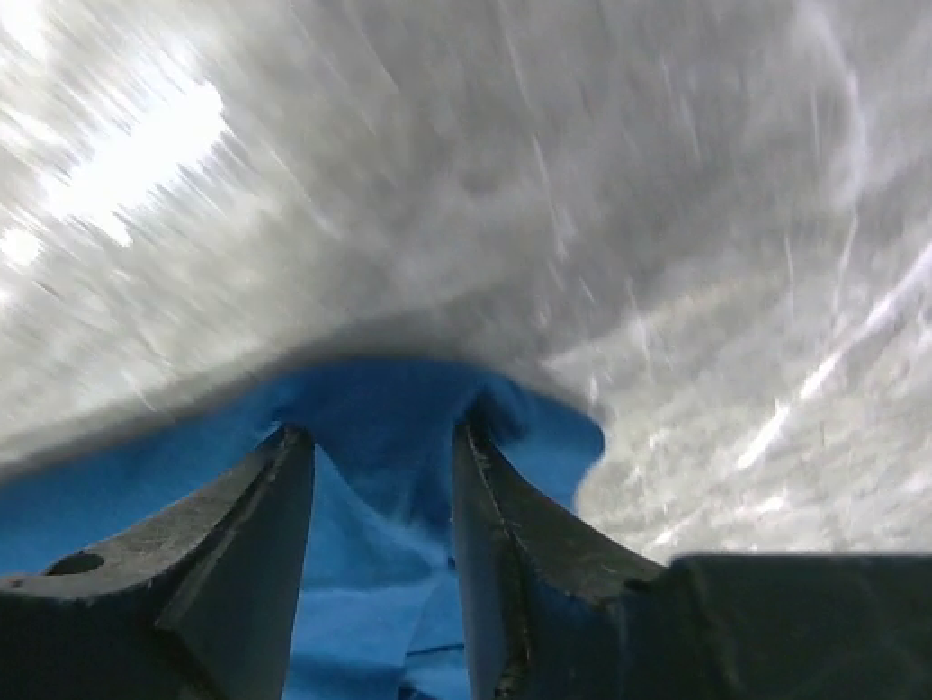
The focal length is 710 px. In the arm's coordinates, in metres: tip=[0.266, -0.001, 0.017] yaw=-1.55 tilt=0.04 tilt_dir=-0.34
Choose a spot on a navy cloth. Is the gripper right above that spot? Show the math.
Navy cloth: at (376, 654)
Spot straight below the gripper: (380, 423)
Error right in the image ≈ -0.006 m
Error up in the image ≈ -0.131 m
Image right, in the arm's axes = (cos(yaw), sin(yaw)) = (cos(-1.55), sin(-1.55)) = (0.021, -1.000)
Image up, in the arm's axes = (-sin(yaw), cos(yaw)) = (1.000, 0.021)
Move = error right × image right + error up × image up = -0.006 × (0.021, -1.000) + (-0.131) × (1.000, 0.021) = (-0.131, 0.003) m
Target = tip + move = (0.266, -0.001) + (-0.131, 0.003) = (0.135, 0.002) m
Distance to move = √((-0.131)² + 0.003²) = 0.131 m
Lined up (within 0.02 m)? 0.131 ≥ 0.02, so no
